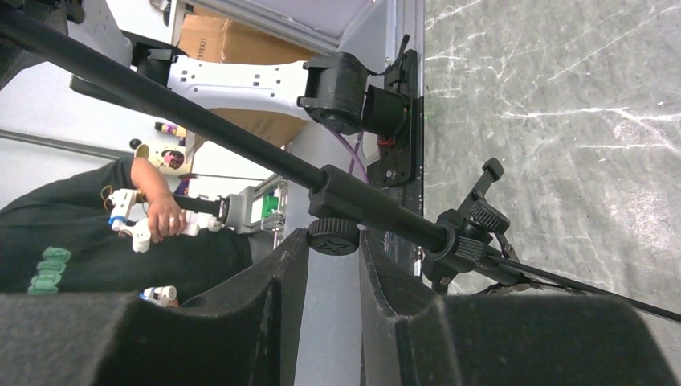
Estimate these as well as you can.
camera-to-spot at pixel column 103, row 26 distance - 34 centimetres
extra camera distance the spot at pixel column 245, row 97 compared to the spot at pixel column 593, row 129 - 17 centimetres
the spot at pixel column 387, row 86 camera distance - 54 centimetres
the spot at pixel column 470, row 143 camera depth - 39 centimetres
